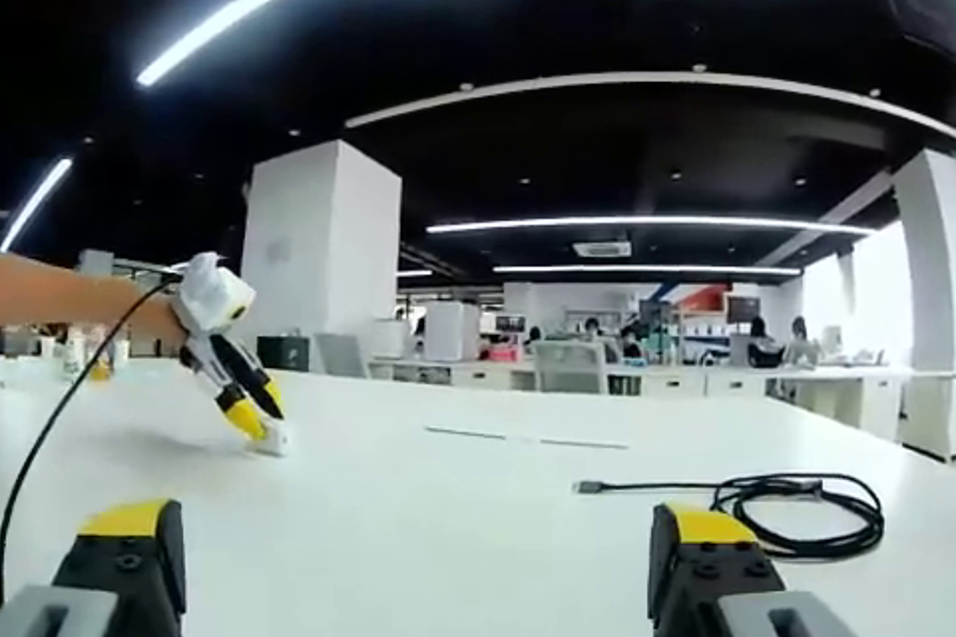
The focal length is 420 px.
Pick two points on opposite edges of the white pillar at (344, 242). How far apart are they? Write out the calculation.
Physical size ≈ 143.3 cm
Edges: (245, 242), (399, 242)
Apparent size = 399 − 245 = 154 px
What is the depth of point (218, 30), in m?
1.727
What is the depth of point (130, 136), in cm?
289.9
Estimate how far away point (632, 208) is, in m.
4.340
